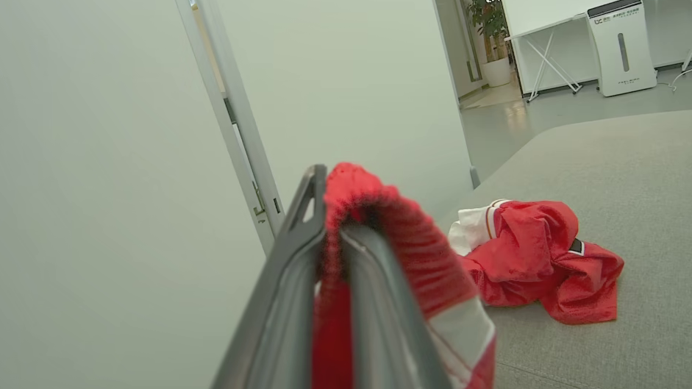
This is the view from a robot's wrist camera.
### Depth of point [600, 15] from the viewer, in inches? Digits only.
111.0

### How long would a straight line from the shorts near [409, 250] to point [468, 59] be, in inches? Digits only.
199.7

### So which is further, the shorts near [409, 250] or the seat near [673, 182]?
seat

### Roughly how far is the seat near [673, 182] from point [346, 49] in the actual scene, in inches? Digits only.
29.8

